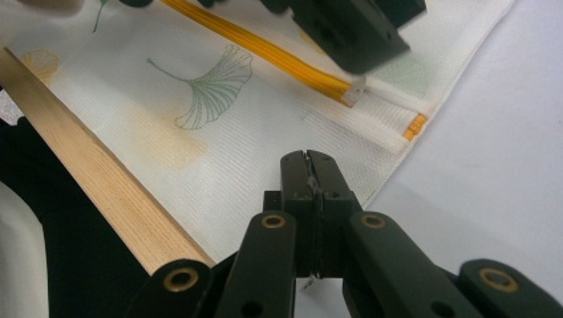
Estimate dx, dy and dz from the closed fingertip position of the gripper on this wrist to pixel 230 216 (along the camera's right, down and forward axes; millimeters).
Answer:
(-31, 19, 14)

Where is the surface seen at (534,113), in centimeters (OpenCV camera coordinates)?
(10.2, -1.8, 11.5)

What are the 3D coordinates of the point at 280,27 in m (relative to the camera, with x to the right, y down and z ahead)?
(0.000, -0.073, 0.160)

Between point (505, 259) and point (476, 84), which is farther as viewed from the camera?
point (476, 84)

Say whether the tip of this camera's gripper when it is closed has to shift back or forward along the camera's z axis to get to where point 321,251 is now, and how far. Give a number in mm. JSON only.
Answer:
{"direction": "back", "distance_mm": 41}

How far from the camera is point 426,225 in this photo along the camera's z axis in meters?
0.11

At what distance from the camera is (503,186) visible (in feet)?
0.35

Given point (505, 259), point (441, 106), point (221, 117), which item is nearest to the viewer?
point (505, 259)

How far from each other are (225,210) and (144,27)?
0.14m

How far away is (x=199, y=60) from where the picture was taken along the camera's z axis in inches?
6.37

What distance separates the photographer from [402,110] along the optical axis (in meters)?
0.12

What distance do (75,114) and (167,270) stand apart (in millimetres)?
157

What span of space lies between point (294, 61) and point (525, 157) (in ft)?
0.35

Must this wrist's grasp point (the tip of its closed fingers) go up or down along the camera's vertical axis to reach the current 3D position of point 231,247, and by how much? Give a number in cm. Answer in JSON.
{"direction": "down", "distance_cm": 3.0}

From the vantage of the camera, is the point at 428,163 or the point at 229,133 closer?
the point at 428,163

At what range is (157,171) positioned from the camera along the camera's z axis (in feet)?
0.46

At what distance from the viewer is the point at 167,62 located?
0.17m

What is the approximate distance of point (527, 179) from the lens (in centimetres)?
10.6

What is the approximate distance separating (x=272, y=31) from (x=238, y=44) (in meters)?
0.02

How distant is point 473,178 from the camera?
11.0 centimetres

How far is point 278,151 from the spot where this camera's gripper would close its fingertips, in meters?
0.02

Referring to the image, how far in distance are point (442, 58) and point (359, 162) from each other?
65 mm

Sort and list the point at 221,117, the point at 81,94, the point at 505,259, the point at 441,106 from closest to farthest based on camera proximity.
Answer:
the point at 505,259 → the point at 441,106 → the point at 221,117 → the point at 81,94

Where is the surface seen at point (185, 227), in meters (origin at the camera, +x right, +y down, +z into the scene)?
(-0.043, 0.031, 0.130)

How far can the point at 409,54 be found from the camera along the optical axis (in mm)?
136

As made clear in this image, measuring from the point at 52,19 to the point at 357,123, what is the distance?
9.27 inches

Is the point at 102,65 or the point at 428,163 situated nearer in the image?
the point at 428,163
